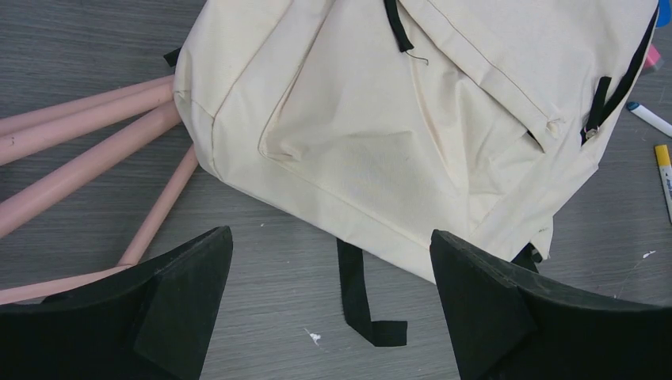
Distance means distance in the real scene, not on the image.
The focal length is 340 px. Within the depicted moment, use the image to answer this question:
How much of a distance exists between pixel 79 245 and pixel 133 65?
0.169 m

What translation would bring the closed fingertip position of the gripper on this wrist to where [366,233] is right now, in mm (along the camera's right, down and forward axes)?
(31, 20, 163)

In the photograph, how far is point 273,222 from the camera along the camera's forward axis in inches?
13.58

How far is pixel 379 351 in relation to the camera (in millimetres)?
369

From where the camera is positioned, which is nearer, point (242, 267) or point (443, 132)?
point (443, 132)

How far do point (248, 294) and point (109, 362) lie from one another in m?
0.275

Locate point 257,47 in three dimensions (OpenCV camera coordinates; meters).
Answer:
(-0.057, -0.106, 0.251)

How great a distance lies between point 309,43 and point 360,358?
312 mm

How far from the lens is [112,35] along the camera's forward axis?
1.011 ft

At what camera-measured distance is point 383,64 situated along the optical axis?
253 millimetres

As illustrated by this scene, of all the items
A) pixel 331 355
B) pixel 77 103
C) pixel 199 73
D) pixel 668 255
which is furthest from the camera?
pixel 668 255

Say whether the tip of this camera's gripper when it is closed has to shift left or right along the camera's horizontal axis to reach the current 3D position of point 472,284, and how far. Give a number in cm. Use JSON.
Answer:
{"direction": "right", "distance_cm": 4.5}

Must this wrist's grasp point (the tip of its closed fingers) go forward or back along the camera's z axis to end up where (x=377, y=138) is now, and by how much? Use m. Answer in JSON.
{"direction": "forward", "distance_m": 0.117}

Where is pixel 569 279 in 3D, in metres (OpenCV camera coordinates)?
(0.309, 0.117, 0.448)

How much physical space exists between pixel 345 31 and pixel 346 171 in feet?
0.347

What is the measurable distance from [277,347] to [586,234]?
0.427 meters

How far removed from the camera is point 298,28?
25.2cm

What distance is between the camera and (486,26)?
0.276 metres

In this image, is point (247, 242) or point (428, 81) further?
point (247, 242)

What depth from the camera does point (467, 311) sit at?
10.8cm

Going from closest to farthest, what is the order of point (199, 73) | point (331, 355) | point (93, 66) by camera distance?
point (199, 73) < point (93, 66) < point (331, 355)

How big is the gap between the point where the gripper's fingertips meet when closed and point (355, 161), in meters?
0.138

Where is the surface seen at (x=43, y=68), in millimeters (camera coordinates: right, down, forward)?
(-253, -106, 293)

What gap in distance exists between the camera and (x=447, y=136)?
29.0 cm

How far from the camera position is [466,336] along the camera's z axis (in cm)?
10.9

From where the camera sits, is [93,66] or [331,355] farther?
[331,355]

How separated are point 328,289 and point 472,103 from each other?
8.89 inches
